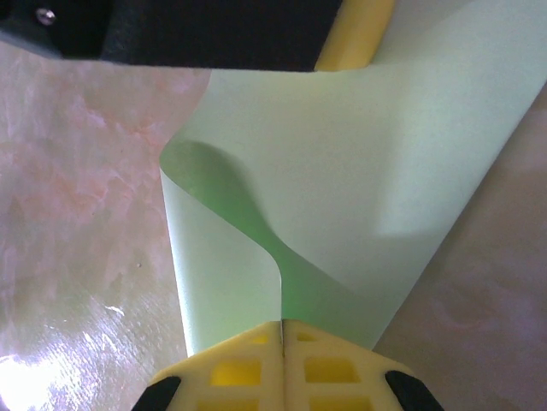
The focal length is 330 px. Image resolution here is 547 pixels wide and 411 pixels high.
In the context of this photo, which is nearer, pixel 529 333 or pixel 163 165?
pixel 529 333

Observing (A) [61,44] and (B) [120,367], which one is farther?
(B) [120,367]

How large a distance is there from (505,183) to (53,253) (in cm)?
21.5

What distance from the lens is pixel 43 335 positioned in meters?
0.192

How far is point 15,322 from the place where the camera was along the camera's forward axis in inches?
8.31

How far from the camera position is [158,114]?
5.69 inches

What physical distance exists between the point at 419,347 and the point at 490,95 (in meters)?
0.066

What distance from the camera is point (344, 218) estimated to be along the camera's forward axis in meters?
0.098

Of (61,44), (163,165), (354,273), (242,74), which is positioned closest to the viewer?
(61,44)

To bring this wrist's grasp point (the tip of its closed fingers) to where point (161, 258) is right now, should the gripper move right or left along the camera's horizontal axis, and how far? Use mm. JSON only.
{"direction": "left", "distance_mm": 50}

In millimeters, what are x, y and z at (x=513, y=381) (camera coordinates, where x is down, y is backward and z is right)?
(40, -76, 55)

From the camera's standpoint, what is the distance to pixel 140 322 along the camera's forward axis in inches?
5.74

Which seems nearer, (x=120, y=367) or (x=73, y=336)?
(x=120, y=367)

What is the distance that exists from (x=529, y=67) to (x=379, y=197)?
1.79 inches

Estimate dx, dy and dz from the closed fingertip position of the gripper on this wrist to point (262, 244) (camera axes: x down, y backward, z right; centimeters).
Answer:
(-2.4, -2.0, -0.6)

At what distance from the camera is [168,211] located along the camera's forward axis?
0.454ft

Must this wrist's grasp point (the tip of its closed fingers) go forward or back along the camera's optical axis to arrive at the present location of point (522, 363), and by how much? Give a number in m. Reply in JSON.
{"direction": "back", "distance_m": 0.018}

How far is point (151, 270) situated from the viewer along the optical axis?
0.470ft

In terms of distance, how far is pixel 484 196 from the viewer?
80 millimetres

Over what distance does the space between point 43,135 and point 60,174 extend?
0.034 m

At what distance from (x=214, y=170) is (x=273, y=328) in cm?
6.4

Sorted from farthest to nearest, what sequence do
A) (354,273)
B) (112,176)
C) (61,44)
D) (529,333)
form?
1. (112,176)
2. (354,273)
3. (529,333)
4. (61,44)

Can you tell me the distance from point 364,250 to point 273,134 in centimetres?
4.8

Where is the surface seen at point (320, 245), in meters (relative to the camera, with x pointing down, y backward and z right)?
(0.012, -0.101, 0.013)

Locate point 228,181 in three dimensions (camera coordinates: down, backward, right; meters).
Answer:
(-0.009, -0.121, -0.017)

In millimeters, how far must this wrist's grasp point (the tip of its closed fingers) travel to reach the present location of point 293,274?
20

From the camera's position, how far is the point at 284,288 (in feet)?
0.352
